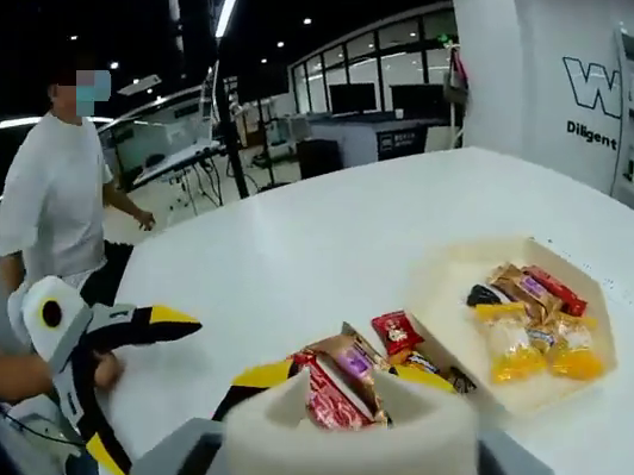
The direct distance between the container located at column 455, row 283 and the red snack packet located at column 396, row 332 works out to nine centimetres.
Of the pair the container located at column 455, row 283 and the red snack packet located at column 396, row 332, the one farther out is the container.
The z-distance from the camera to the surface at column 461, row 256 is twenty-four centimetres.
The depth of the surface at column 150, row 99 is three hundred eighty-five centimetres.
From the lens, the table located at column 336, row 227 is about thirty-eight centimetres away.
Judging by eye, the surface at column 548, row 310 is fifteen centimetres from the camera.
In the depth comparison of the surface at column 430, row 352 and the surface at column 470, row 279, the closer one is the surface at column 430, row 352.
Looking through the camera, the surface at column 449, row 130 is about two hundred three centimetres away.
